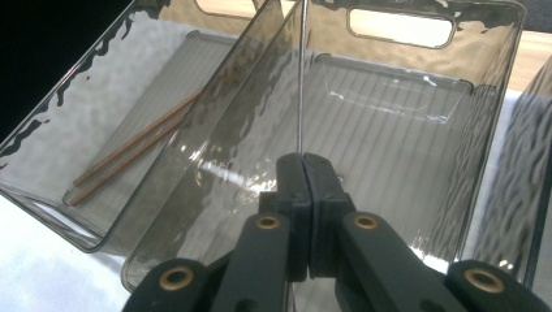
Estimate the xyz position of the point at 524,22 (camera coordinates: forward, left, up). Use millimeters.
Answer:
(173, -152, 82)

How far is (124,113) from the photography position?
0.323 metres

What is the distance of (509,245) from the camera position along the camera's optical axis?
0.457 feet

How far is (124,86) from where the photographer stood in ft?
1.027

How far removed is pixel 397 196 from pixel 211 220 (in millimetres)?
145

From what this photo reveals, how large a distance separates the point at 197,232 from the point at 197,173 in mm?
50

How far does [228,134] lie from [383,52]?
168mm

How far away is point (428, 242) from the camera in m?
0.197

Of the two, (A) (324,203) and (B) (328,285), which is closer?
(A) (324,203)

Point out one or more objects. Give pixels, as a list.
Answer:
- thin metal utensil [300,78]

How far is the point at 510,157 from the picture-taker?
187mm

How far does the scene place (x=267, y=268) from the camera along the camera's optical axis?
0.181 ft

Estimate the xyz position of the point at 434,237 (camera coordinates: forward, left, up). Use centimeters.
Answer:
(19.6, -11.0, -5.7)

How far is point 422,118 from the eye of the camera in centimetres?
24.2

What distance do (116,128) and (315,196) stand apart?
1.020ft

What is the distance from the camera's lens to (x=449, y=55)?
0.769ft

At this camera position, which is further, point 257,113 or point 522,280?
point 257,113

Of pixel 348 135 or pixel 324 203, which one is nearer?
pixel 324 203
